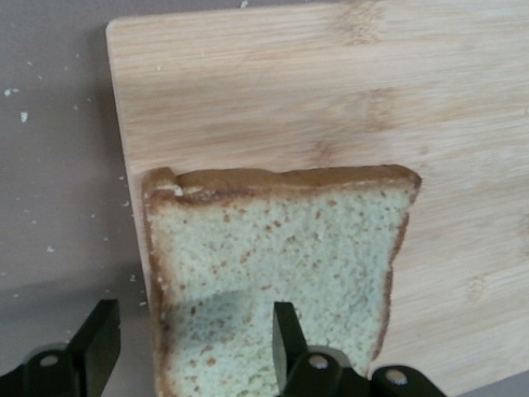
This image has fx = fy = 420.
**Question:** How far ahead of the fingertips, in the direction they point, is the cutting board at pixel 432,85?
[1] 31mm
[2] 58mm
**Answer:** [1]

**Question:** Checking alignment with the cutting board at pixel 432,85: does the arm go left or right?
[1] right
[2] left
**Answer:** [1]

